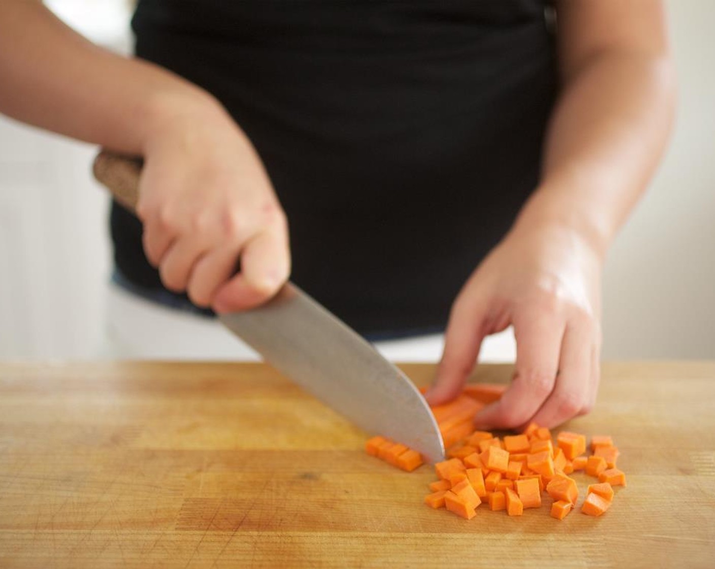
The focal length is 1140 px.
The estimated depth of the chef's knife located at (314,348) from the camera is 75 cm.
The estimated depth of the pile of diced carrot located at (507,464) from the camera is 69 cm.
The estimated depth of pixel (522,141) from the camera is 90 cm.
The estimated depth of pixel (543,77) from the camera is 90 cm.
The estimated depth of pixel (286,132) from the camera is 86 cm.
